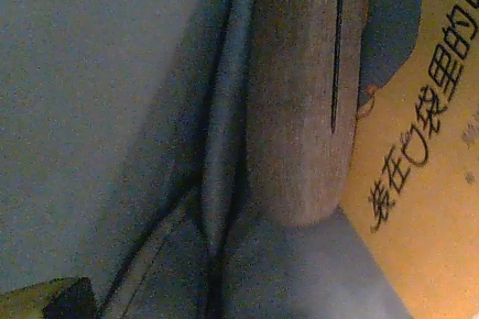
Q1. Is the list [the grey-brown pouch at pixel x=303, y=45, the yellow book at pixel x=468, y=87] already sorted by image x from largest to smallest, with x growing rightward?
A1. No.

Q2. If a caption for this image read 'the yellow book at pixel x=468, y=87 is on the left, the grey-brown pouch at pixel x=303, y=45 is on the right', would the caption contain an error?
A2. Yes.

